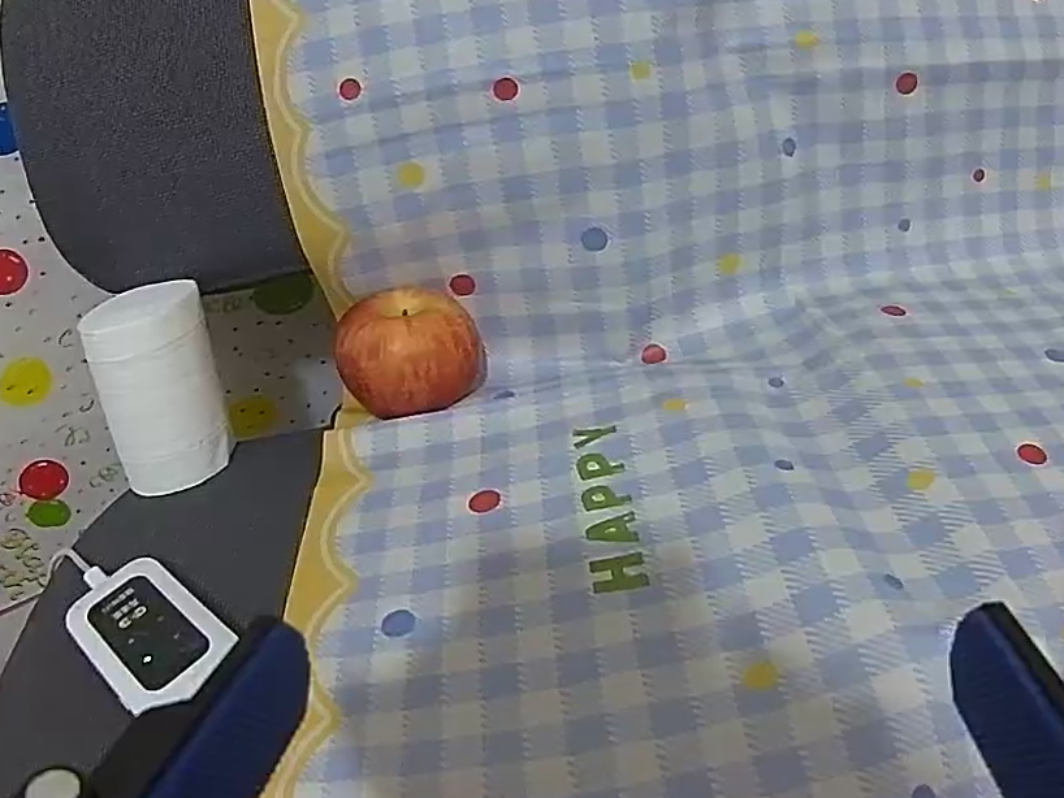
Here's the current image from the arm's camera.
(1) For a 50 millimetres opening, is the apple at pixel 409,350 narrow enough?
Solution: no
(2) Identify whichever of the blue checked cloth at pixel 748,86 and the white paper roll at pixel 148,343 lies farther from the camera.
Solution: Measured from the camera, the farther of the blue checked cloth at pixel 748,86 and the white paper roll at pixel 148,343 is the blue checked cloth.
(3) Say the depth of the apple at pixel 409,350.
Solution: Seen from the camera, the apple at pixel 409,350 lies at a depth of 416 millimetres.
